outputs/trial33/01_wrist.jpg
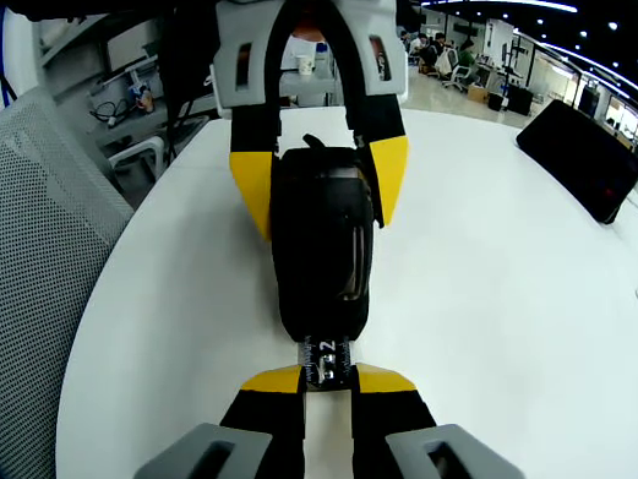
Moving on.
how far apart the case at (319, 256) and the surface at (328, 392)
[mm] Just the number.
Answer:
74
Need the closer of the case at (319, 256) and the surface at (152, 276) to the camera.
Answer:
case at (319, 256)
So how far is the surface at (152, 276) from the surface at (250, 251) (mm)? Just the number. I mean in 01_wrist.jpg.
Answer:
84
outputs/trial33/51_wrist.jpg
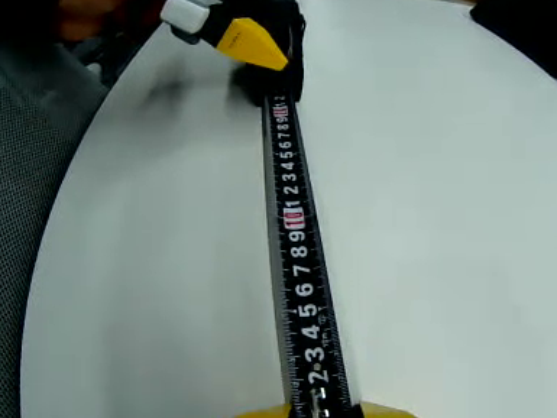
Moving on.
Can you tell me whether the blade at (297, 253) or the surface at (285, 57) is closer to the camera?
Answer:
blade at (297, 253)
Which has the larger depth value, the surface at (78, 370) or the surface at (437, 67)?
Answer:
surface at (437, 67)
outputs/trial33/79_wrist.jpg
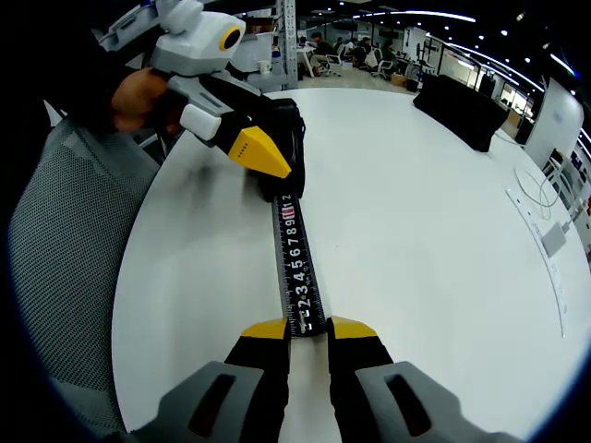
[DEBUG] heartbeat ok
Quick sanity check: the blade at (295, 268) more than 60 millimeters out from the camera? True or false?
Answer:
true
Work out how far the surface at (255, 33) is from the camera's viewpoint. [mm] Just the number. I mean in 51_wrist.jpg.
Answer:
185
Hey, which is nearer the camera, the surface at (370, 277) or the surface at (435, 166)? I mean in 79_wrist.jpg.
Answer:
surface at (370, 277)
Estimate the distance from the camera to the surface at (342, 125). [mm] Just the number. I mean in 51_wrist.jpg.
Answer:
216
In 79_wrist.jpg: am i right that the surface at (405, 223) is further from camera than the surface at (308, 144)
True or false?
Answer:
false
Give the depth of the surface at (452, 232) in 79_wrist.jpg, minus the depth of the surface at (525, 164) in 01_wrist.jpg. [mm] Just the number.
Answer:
-135
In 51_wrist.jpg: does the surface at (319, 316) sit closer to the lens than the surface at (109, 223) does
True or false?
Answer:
true
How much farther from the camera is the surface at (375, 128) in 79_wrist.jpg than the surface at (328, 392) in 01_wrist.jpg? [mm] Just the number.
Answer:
162
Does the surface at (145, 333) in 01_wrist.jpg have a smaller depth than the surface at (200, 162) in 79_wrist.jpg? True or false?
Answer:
true
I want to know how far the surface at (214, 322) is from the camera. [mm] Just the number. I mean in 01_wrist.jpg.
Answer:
146
